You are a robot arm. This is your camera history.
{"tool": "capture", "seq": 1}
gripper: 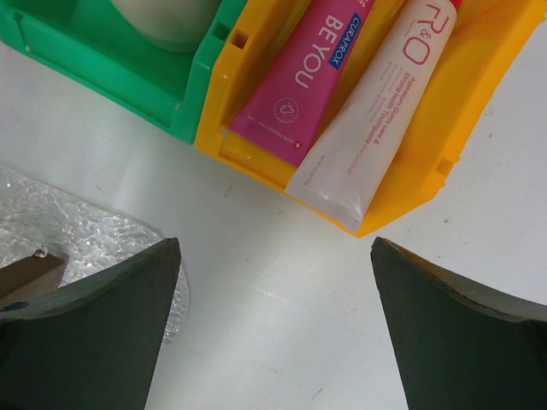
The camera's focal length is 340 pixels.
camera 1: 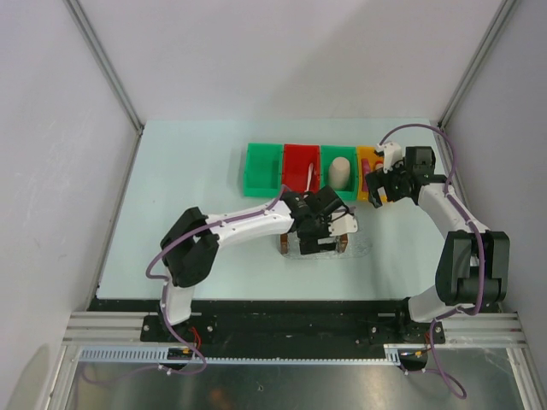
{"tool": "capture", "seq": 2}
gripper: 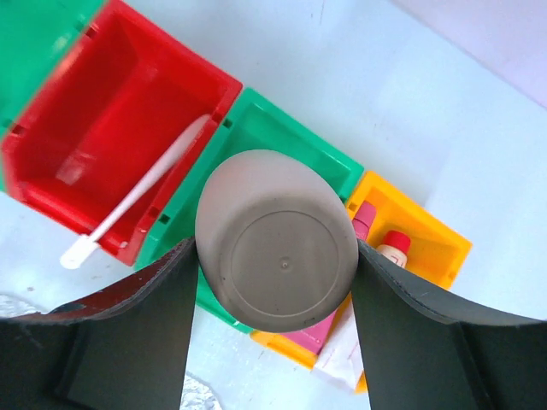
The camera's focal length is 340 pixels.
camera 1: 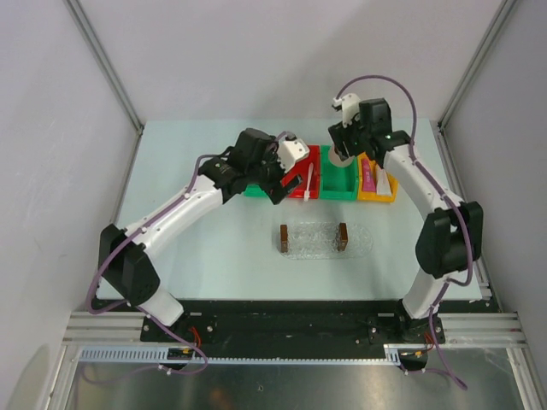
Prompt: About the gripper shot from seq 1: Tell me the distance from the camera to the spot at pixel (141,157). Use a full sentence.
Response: Measured from the camera, the spot at pixel (141,157) is 23.2 centimeters away.

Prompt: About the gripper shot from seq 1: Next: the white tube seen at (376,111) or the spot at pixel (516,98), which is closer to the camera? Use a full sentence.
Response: Of the white tube seen at (376,111) and the spot at pixel (516,98), the camera is closer to the white tube seen at (376,111).

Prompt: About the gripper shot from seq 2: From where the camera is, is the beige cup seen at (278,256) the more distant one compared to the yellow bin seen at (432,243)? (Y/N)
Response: N.

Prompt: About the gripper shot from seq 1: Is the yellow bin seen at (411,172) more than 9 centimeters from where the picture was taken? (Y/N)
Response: Y.

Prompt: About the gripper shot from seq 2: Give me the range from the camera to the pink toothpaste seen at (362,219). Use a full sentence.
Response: Judging by eye, the pink toothpaste seen at (362,219) is 32.3 centimeters from the camera.

